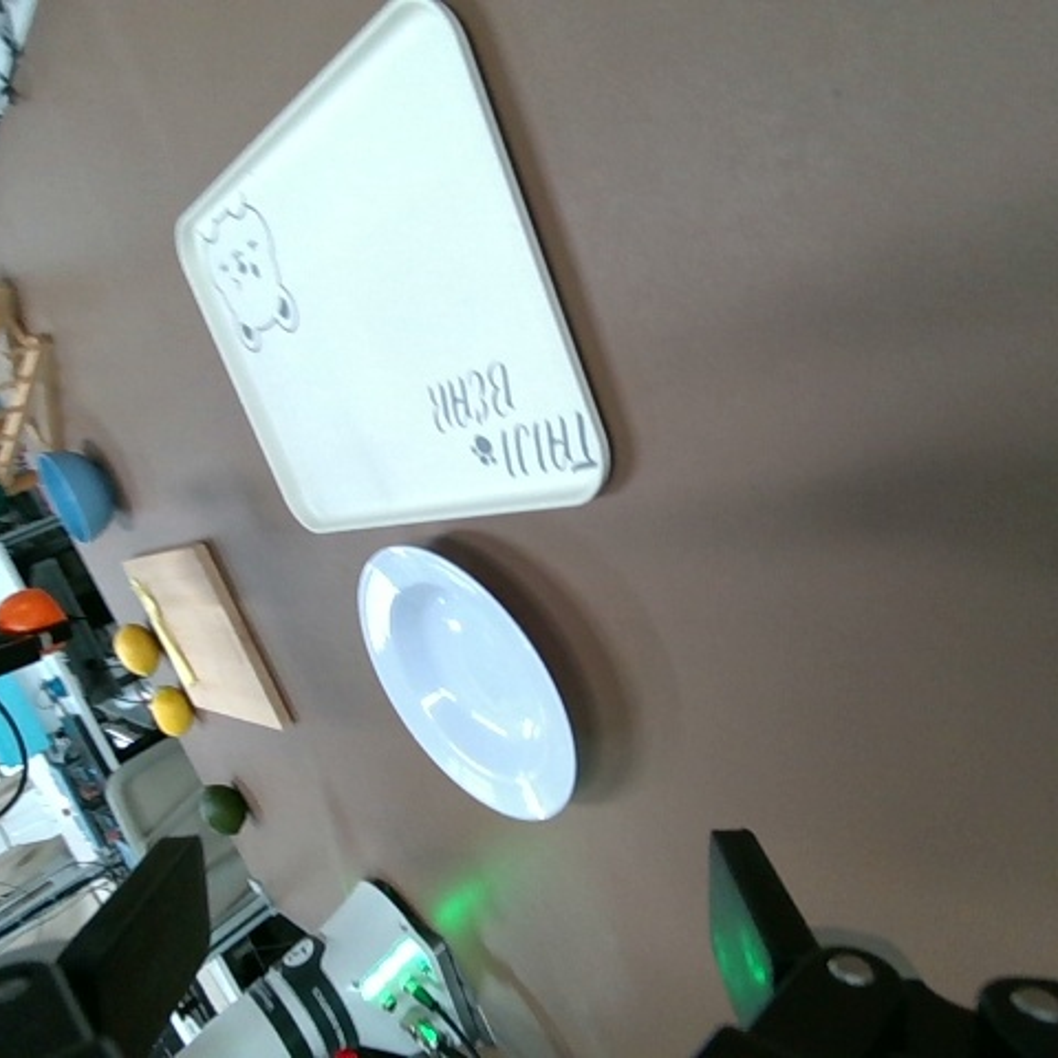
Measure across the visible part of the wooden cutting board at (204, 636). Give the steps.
Actual span ≈ 24.2 cm
Opposite edges: (162, 551), (248, 722)
Span in pixels = √((248 - 162)² + (722 - 551)²) = 191 px
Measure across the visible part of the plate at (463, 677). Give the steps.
Actual span ≈ 21.7 cm
Opposite edges: (379, 551), (554, 813)
Span in pixels = √((554 - 379)² + (813 - 551)²) = 315 px
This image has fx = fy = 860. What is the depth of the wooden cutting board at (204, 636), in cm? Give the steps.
Depth = focal length · actual span / span in pixels = 860 · 24.2 / 191 = 109.0 cm
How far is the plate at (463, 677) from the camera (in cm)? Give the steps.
Depth = focal length · actual span / span in pixels = 860 · 21.7 / 315 = 59.2 cm
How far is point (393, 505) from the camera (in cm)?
62.5
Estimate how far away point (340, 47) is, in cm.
46.6
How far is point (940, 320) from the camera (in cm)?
30.3
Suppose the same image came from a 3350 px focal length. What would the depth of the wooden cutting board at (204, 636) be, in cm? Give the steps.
Depth = focal length · actual span / span in pixels = 3350 · 24.2 / 191 = 424.5 cm
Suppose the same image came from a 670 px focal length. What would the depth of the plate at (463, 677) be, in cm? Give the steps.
Depth = focal length · actual span / span in pixels = 670 · 21.7 / 315 = 46.2 cm
